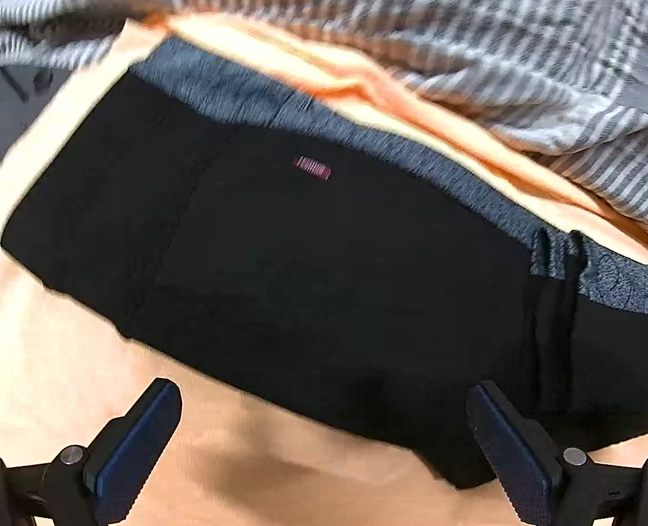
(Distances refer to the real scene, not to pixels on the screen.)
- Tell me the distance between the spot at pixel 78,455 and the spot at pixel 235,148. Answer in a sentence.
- The actual distance between the spot at pixel 78,455 and the spot at pixel 235,148 is close to 0.19 m.
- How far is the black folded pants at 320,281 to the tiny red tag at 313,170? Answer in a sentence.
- The distance of the black folded pants at 320,281 from the tiny red tag at 313,170 is about 0.07 m.
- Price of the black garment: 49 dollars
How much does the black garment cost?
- 49 dollars
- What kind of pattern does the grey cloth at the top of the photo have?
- It has a pattern of light and dark grey stripes.
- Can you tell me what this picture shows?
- A folded black garment with a mottled blue-grey section lies on peach-coloured fabric, with a striped grey cloth behind it and two gripper fingers in the foreground.
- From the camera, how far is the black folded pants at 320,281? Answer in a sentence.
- The z-distance from the camera to the black folded pants at 320,281 is 0.20 m.
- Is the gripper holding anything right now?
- No, it isn't holding anything.
